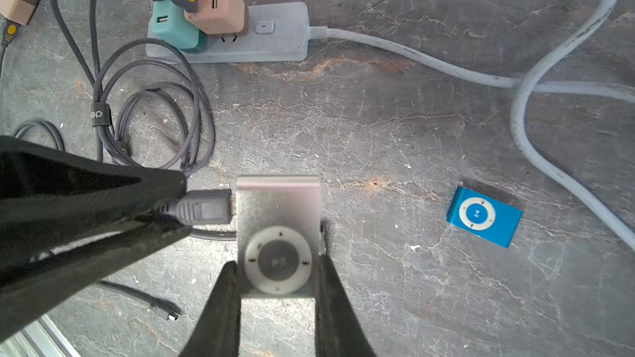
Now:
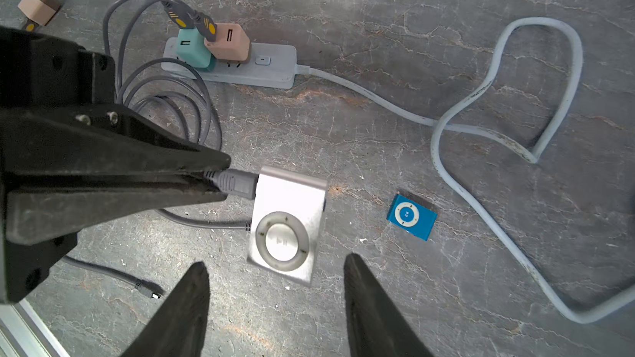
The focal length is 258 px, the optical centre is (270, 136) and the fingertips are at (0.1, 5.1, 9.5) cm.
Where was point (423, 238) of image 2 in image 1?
[502, 244]
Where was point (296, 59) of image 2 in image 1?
[307, 19]
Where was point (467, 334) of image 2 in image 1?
out of view
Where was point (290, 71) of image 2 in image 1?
[302, 36]
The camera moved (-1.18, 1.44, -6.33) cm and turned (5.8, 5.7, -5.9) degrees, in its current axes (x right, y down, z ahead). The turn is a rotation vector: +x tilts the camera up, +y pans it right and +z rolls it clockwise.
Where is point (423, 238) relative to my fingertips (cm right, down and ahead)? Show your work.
Match in image 1: (502, 244)
Lens distortion: small
Without the rotation = (502, 244) rotated by (-5.8, -5.7, 5.9) degrees = (457, 288)
Parallax in y = 288 - 238 = 50 px
Pixels from centre = 288 - 136 = 152 px
Depth = (focal length * move down - pixels from centre * move ahead) / parallax = (258 * 1.44 - 152 * (-6.33)) / 50 = (371.52 - (-962.16)) / 50 = 1333.68 / 50 = 26.7 cm
Right of the camera ≈ 15.9 cm
Down from the camera ≈ 9.9 cm
From the fingertips = (right, down, depth) - fingertips = (15.9, 9.9, 26.7) - (0.1, 5.1, 9.5) = (15.8, 4.8, 17.2) cm
If I closed now, would that point be between the fingertips? no
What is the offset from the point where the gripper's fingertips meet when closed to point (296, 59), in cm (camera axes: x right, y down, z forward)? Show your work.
Match in image 1: (307, 19)
Lens distortion: small
Without the rotation = (307, 19) rotated by (-5.8, -5.7, 5.9) degrees = (290, 53)
Parallax in x = 290 - 296 = -6 px, too small to triangulate
Depth ≈ 30.6 cm
Right of the camera ≈ 3.0 cm
Down from the camera ≈ -8.5 cm
From the fingertips = (right, down, depth) - fingertips = (3.0, -8.5, 30.6) - (0.1, 5.1, 9.5) = (2.9, -13.6, 21.1) cm
If I closed now, would that point be between the fingertips? no
